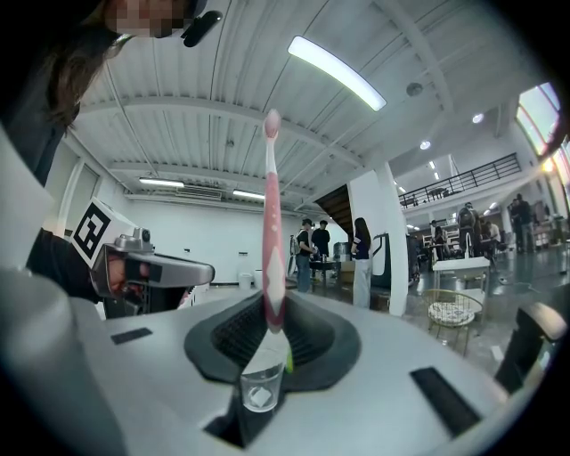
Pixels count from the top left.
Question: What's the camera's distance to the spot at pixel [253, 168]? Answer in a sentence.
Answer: I'd say 2.82m.

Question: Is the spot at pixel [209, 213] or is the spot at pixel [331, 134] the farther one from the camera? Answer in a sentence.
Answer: The spot at pixel [209, 213] is deeper.

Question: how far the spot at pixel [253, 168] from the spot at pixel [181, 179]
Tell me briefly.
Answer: Close to 2.02m.

